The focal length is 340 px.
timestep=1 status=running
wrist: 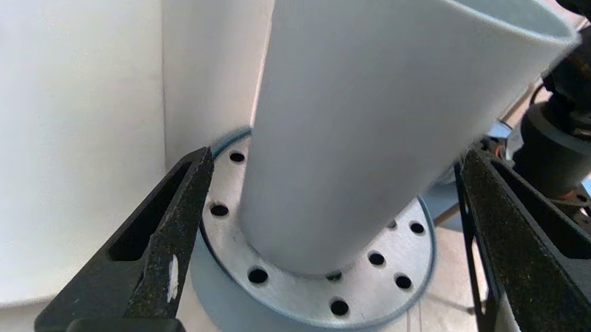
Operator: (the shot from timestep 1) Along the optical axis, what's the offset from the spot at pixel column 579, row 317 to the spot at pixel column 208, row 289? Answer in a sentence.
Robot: The spot at pixel column 208, row 289 sits deeper in the scene than the spot at pixel column 579, row 317, by 10.3 centimeters.
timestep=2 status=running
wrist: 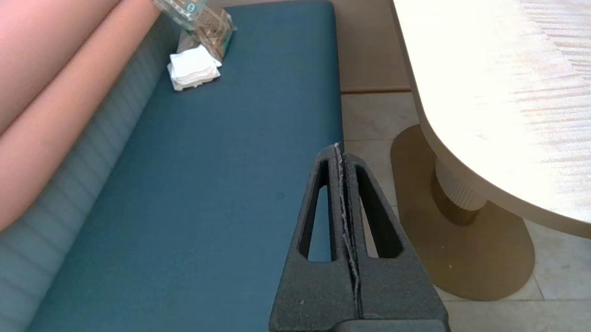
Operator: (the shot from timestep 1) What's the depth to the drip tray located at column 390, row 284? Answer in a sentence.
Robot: The drip tray located at column 390, row 284 lies at roughly 15.2 centimeters from the camera.
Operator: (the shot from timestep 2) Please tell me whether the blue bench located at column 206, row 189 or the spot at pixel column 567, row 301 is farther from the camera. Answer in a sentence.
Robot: Of the blue bench located at column 206, row 189 and the spot at pixel column 567, row 301, the one sitting further away is the spot at pixel column 567, row 301.
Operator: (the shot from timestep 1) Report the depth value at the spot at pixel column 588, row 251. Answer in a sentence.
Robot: Along the camera's viewing axis, the spot at pixel column 588, row 251 is 7.5 centimeters out.
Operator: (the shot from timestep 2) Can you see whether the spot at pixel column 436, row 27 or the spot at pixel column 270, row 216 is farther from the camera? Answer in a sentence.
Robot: When the spot at pixel column 436, row 27 and the spot at pixel column 270, row 216 are compared by camera distance, the farther is the spot at pixel column 270, row 216.
